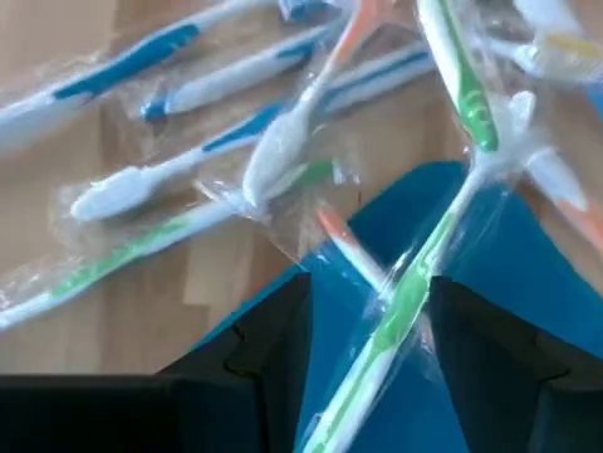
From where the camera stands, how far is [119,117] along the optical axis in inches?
6.71

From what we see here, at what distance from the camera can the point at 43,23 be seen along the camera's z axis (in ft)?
0.587

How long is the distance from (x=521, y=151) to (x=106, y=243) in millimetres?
157

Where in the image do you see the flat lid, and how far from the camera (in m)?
(533,274), 0.162 m

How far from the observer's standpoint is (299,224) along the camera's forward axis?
0.551ft

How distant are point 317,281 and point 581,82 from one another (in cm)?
13.0

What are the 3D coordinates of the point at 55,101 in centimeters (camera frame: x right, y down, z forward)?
(-9.3, -4.8, 16.3)

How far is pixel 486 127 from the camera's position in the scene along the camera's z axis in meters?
0.132

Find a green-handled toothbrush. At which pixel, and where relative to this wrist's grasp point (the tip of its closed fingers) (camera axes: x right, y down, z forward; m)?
(413, 283), offset (0.022, 0.001, 0.038)

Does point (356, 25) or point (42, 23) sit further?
point (42, 23)

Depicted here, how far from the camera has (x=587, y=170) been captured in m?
0.166

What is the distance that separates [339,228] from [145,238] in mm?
74

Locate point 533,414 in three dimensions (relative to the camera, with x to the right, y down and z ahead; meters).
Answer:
(0.034, 0.028, 0.057)

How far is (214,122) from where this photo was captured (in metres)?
0.167

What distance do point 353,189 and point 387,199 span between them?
0.048 feet

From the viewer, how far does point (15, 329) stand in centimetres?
16.6

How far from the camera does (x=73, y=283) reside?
0.160 metres

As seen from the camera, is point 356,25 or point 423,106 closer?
point 356,25

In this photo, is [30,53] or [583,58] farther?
[30,53]
